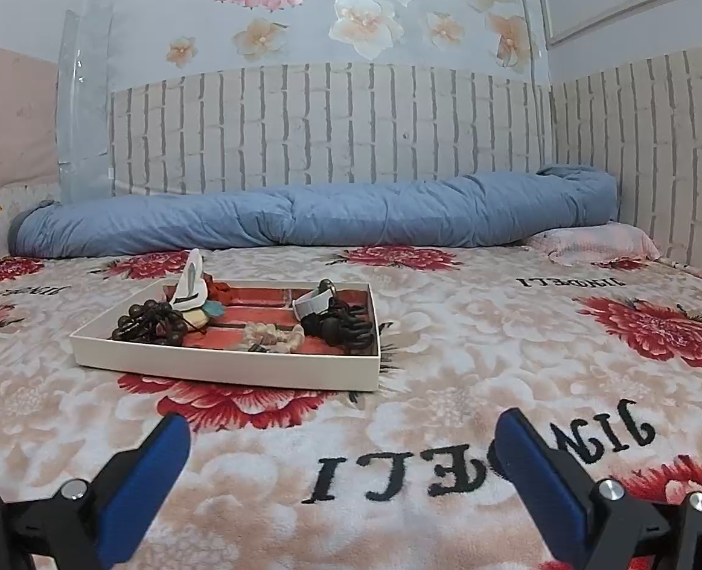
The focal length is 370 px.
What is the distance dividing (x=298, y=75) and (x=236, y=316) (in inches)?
43.51

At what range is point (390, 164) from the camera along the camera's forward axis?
1335 mm

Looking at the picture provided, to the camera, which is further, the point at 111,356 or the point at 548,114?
the point at 548,114

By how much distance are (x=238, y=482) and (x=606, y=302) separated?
24.58 inches

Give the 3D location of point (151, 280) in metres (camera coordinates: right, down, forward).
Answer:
(-0.394, -0.012, 0.663)

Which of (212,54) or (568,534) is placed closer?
(568,534)

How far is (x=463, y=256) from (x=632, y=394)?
0.617 m

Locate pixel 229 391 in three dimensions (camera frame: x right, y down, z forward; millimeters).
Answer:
(-109, 95, 314)

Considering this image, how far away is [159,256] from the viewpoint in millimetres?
871

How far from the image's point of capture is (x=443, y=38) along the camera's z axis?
1.200m

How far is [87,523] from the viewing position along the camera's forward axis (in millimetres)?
52

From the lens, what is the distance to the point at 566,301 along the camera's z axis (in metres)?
0.536

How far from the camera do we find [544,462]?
0.256 ft

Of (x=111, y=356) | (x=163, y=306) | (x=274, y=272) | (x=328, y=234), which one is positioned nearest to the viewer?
(x=111, y=356)

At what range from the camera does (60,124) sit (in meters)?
1.078

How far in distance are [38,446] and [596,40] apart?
1.670 metres

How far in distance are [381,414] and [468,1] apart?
1616 millimetres

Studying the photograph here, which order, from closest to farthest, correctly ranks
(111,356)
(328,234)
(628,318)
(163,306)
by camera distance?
(111,356) < (163,306) < (628,318) < (328,234)

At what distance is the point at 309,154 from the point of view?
1305 millimetres

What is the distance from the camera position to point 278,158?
1302 mm

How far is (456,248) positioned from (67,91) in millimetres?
1640

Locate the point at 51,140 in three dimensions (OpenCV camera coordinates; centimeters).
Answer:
(-119.4, -60.4, 104.5)

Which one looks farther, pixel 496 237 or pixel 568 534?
pixel 496 237
